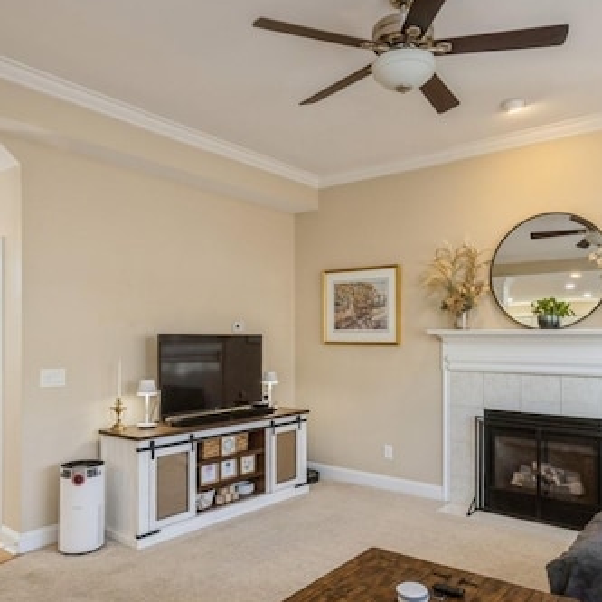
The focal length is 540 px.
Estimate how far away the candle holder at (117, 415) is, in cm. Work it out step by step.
Edge pixels: (117, 396), (117, 430)
Real size ≈ 26.0 cm
Size in the image = 430 - 396 = 34 px
Distance = focal length · real size / size in the image = 540 · 26.0 / 34 = 412.9 cm
